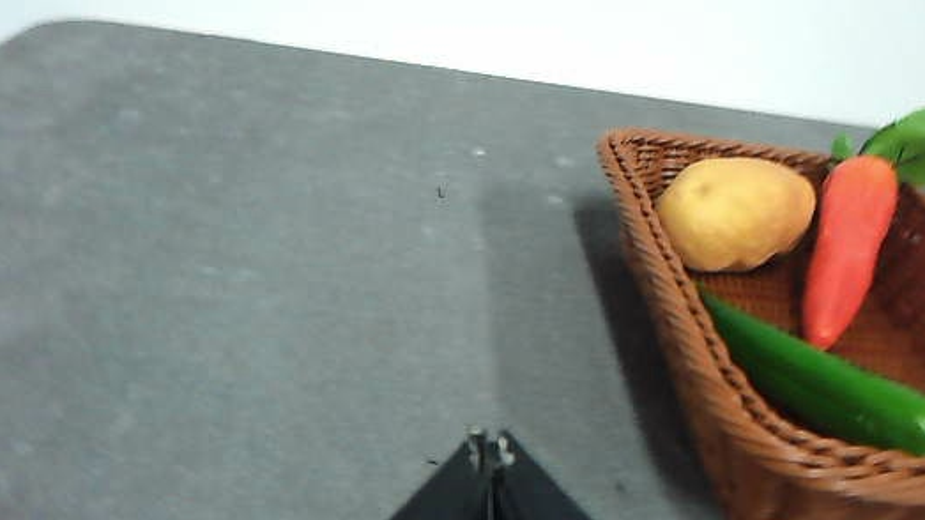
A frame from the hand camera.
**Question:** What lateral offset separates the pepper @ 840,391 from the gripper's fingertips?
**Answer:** 14.0 centimeters to the right

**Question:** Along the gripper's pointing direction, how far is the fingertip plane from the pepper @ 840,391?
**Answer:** 17.5 centimeters

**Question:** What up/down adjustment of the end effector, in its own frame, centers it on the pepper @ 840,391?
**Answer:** 7.7 centimeters down

